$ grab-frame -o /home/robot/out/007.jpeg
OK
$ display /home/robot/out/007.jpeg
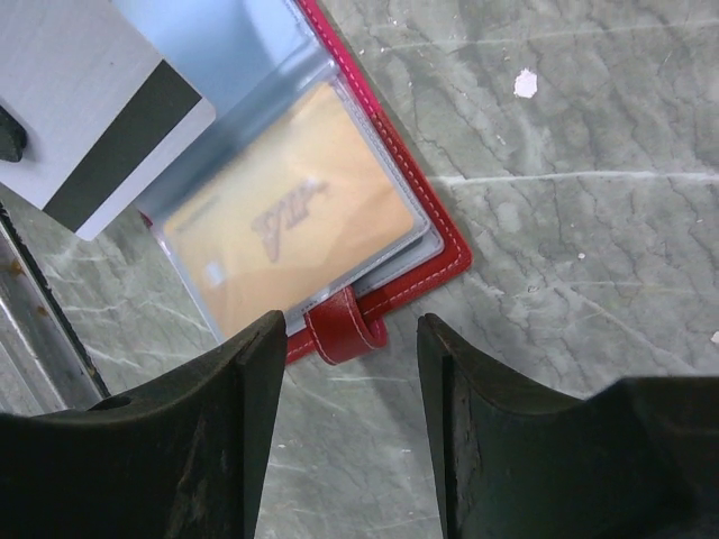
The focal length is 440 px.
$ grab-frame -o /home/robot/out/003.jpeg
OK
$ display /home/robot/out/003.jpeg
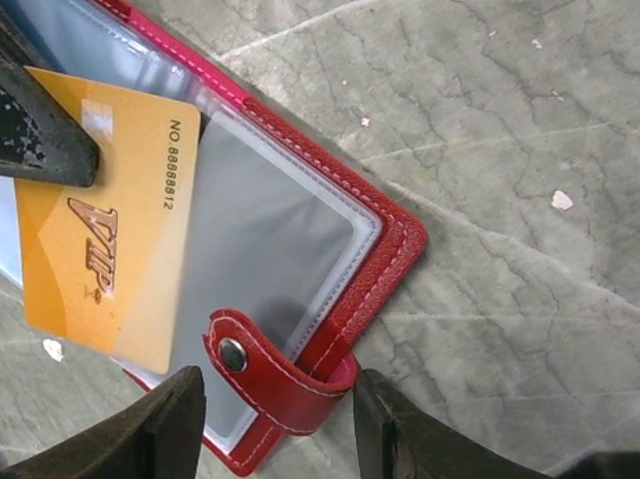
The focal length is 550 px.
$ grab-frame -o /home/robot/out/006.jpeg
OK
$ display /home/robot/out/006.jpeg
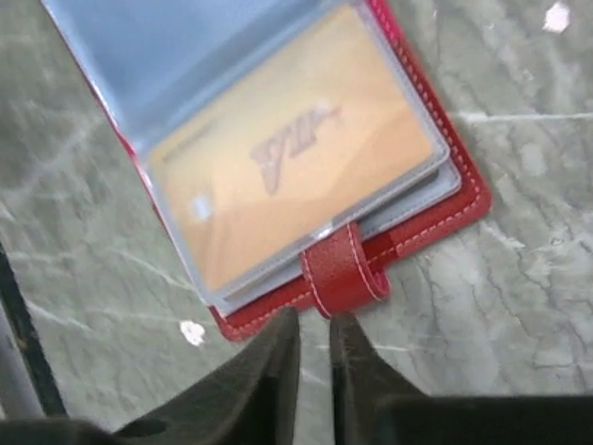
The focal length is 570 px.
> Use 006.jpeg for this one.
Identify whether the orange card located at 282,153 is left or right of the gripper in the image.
Left, that's it.
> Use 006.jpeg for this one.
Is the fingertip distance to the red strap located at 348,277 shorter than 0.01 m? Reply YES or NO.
NO.
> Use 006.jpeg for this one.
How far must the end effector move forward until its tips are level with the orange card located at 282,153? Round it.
Roughly 0.05 m.
